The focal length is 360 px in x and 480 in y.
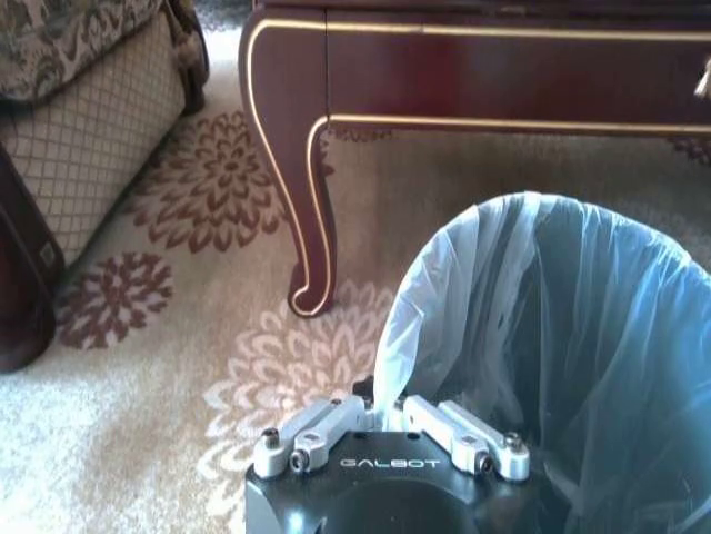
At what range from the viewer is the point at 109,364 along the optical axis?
0.645 m

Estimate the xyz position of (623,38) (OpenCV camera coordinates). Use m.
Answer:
(0.342, -0.222, 0.461)

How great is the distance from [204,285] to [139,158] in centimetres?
38.7

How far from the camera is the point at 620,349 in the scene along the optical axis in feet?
0.807

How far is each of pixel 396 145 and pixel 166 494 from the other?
0.887 metres

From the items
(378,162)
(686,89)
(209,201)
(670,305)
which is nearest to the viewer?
(670,305)

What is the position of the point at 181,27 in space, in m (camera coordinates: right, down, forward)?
(-0.529, -0.541, 1.073)

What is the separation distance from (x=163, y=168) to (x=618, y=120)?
3.519ft

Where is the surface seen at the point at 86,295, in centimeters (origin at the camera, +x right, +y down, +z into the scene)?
(-56.8, 4.2, 74.7)

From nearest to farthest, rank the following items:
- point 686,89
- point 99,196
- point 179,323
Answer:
point 686,89, point 179,323, point 99,196

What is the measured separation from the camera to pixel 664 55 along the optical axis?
1.548 ft

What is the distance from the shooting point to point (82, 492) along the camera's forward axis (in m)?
0.514

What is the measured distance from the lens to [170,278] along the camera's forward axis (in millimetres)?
783

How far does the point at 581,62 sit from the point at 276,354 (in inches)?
23.14

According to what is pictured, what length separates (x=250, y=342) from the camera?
0.684 m

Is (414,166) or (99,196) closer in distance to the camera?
(99,196)

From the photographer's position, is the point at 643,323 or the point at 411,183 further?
the point at 411,183

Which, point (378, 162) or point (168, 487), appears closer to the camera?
point (168, 487)

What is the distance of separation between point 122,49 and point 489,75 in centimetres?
81.6

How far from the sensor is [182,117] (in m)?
1.204

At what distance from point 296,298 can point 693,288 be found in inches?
23.56

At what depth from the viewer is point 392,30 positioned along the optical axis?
470mm

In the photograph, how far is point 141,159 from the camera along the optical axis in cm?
95.6
